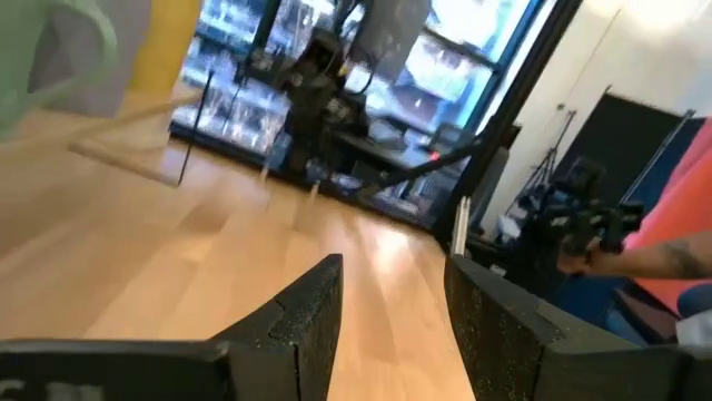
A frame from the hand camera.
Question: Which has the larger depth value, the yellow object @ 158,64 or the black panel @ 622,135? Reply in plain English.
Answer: The black panel is deeper.

